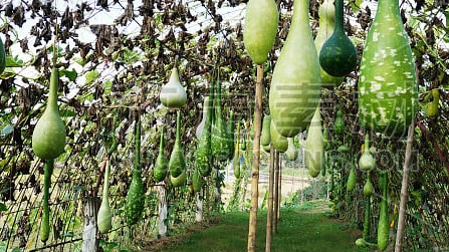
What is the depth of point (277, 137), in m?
3.296
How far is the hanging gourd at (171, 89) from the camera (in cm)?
416.0
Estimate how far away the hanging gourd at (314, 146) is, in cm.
214.6
